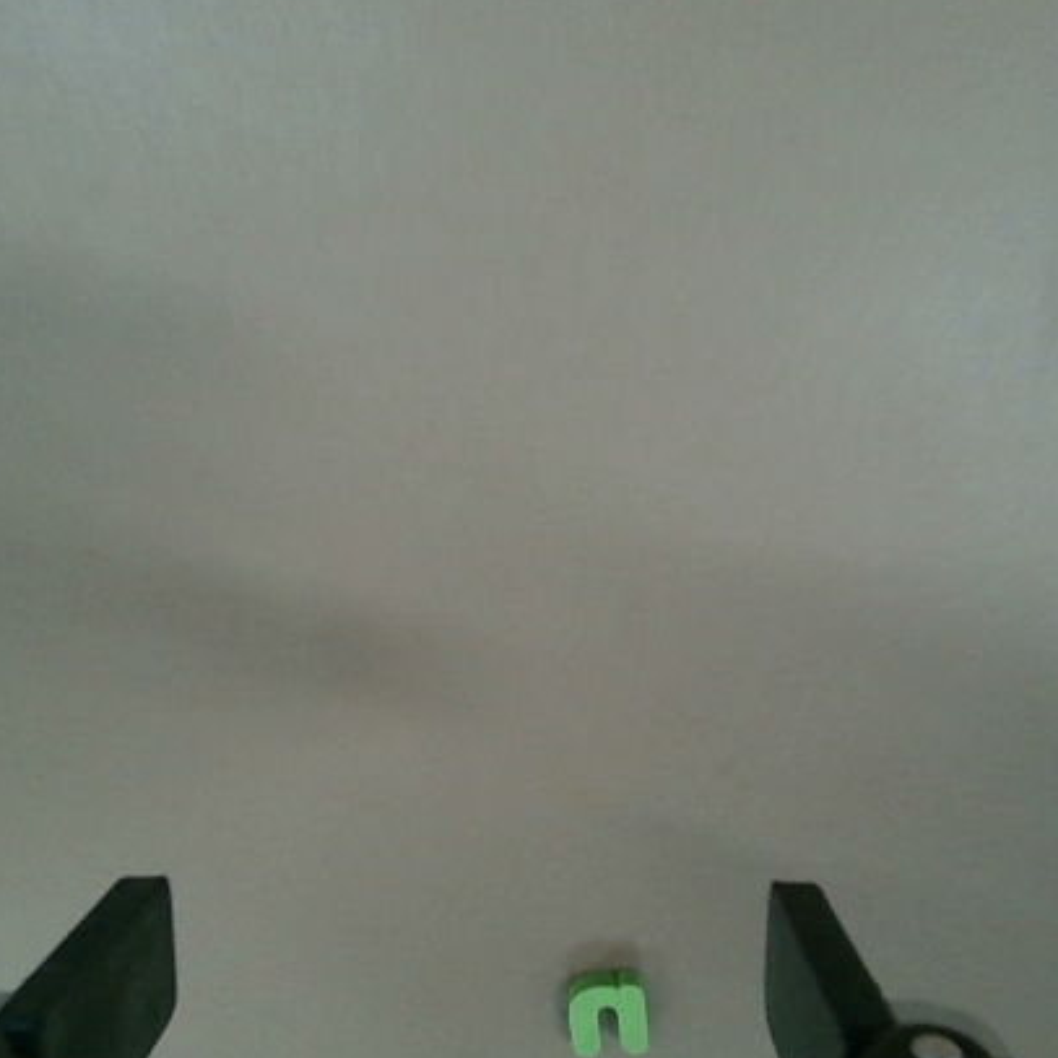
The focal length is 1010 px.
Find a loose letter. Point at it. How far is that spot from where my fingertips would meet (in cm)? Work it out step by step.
Where the fingertips would meet: pixel (470, 937), depth ≈ 16.4 cm
Loose letter: pixel (606, 1012), depth ≈ 30.7 cm
Forward = object depth - fingertip depth = 30.7 - 16.4 = 14.3 cm
Right of the fingertips ≈ 3.3 cm
Down from the fingertips ≈ 7.7 cm
Straight-line distance = √(forward² + right² + down²) = √(14.3² + 3.3² + 7.7²) = 16.6 cm
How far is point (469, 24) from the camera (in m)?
0.247
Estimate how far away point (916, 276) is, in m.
0.256
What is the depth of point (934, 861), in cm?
29.1
